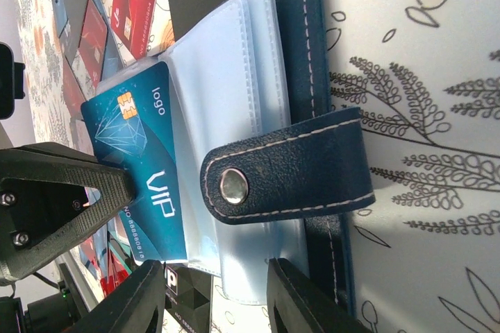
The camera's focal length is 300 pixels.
- Suppose a toss meant for the blue VIP card at [139, 163] hit the pale blue sleeves at [231, 118] instead. Did it go wide to the left or right of the target, as seen by the camera?
= right
- Would light from a torch held at the pale blue sleeves at [231, 118] have to travel left or right across the picture to reach the blue VIP card at [139, 163]?
= left
